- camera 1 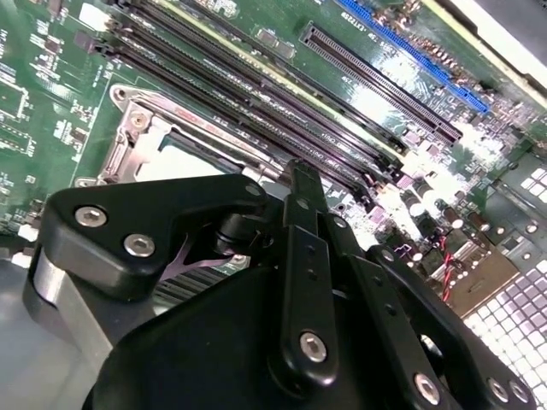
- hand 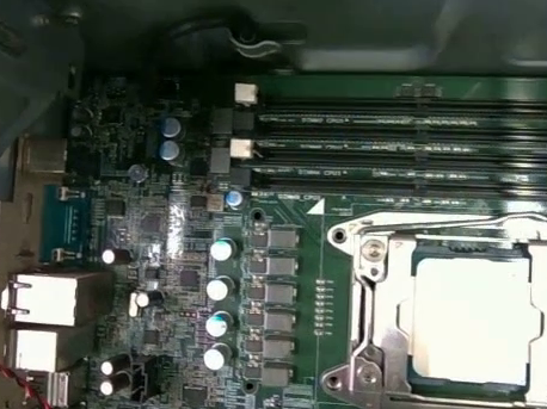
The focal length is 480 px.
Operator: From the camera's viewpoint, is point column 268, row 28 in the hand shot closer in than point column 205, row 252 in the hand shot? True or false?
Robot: True
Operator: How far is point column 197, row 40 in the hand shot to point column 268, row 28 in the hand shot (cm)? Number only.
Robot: 2.6
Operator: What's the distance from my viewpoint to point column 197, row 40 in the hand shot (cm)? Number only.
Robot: 16.4
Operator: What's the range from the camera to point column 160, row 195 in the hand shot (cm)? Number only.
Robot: 18.3
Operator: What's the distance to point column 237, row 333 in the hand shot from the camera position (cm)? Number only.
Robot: 18.1
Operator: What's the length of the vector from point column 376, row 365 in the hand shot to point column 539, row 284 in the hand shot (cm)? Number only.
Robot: 6.7
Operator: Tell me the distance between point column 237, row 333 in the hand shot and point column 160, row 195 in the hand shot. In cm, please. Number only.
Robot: 6.0
